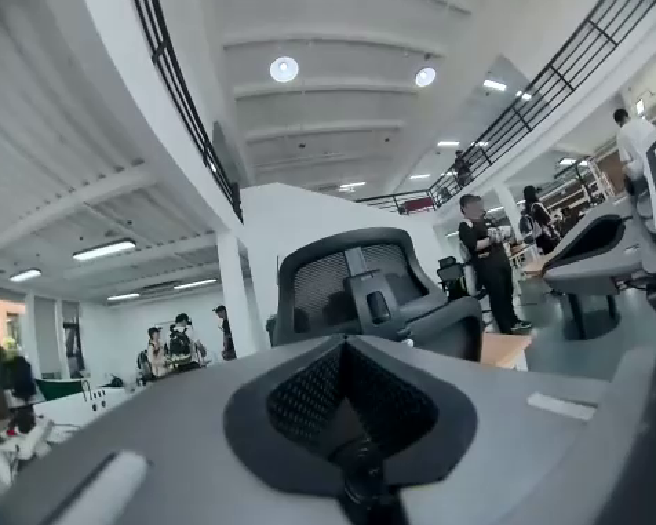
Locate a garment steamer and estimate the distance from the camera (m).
I can't tell, because I don't see any garment steamer.
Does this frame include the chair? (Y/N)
Y
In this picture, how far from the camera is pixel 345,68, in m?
I'd estimate 3.67 m.
